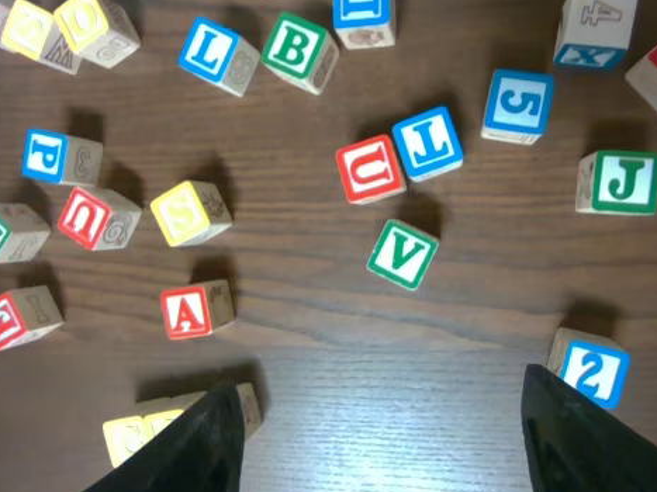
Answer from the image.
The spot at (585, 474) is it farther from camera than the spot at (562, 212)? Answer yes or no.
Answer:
No
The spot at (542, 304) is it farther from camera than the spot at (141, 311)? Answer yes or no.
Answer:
No
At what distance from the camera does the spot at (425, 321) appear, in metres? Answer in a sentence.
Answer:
The spot at (425, 321) is at a depth of 0.269 metres.
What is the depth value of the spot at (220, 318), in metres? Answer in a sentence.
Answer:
The camera is separated from the spot at (220, 318) by 0.286 metres.
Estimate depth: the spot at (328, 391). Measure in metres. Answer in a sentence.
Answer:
The spot at (328, 391) appears at a camera distance of 0.288 metres.
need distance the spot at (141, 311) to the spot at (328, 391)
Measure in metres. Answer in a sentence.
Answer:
The spot at (141, 311) and the spot at (328, 391) are 0.139 metres apart.
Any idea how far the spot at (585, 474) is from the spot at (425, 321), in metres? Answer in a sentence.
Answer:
Going straight from the spot at (585, 474) to the spot at (425, 321) covers 0.203 metres.
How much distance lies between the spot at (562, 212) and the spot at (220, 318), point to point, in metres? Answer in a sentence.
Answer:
The vector from the spot at (562, 212) to the spot at (220, 318) has a length of 0.210 metres.
